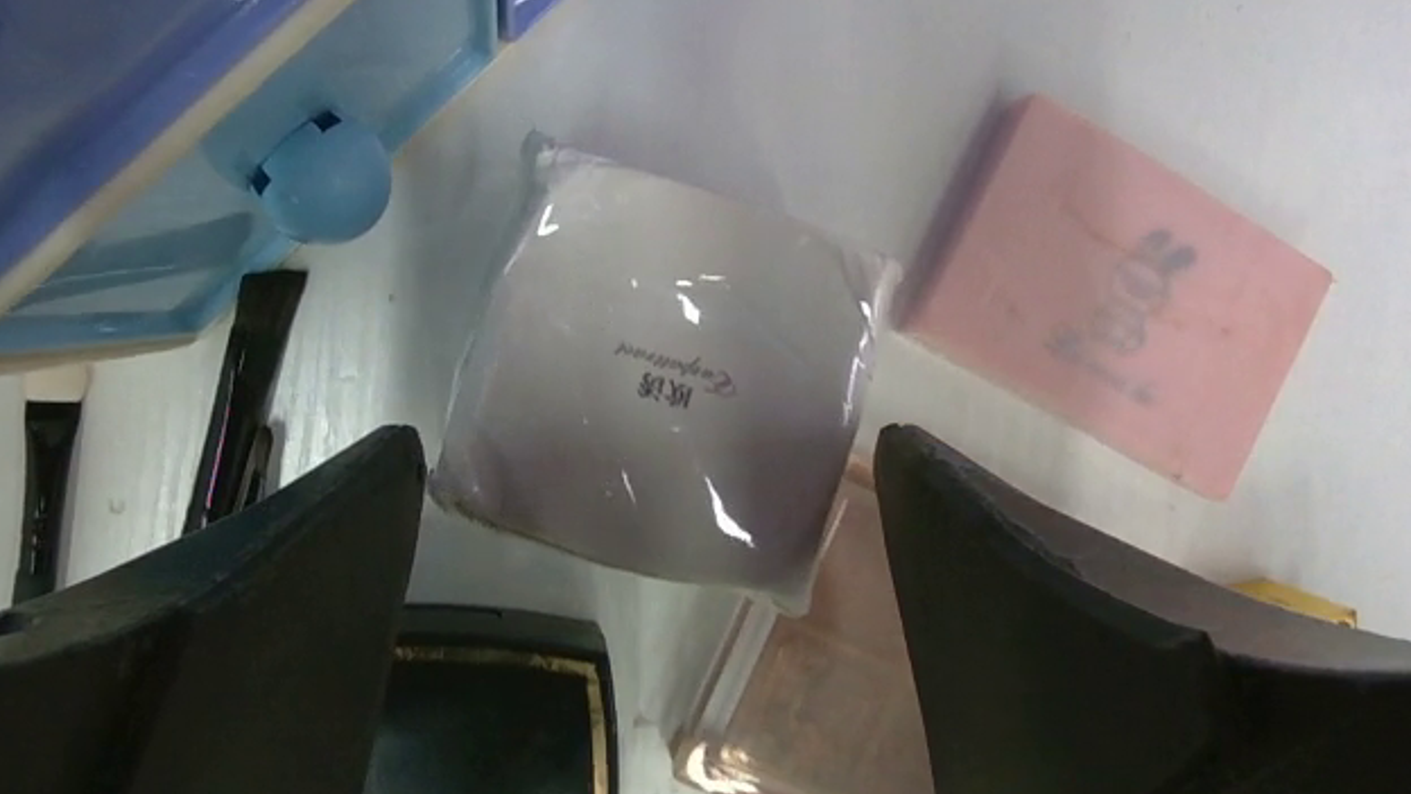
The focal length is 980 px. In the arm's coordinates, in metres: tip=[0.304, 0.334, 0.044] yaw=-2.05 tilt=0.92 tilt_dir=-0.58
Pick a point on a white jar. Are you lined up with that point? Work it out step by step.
White jar: at (661, 376)
Spot straight below the gripper: (644, 443)
Gap right in the picture ≈ 0.001 m
Gap up in the picture ≈ 0.011 m
Picture right, in the arm's axes = (cos(yaw), sin(yaw)) = (cos(-2.05), sin(-2.05)) = (-0.461, -0.887)
Picture up, in the arm's axes = (-sin(yaw), cos(yaw)) = (0.887, -0.461)
Move = gap right · picture right + gap up · picture up = 0.001 · (-0.461, -0.887) + 0.011 · (0.887, -0.461) = (0.009, -0.006) m
Goal = tip + move = (0.304, 0.334) + (0.009, -0.006) = (0.313, 0.328) m
Distance to move = √(0.009² + (-0.006)²) = 0.011 m
Lined up (within 0.02 m)? 0.011 < 0.02, so yes
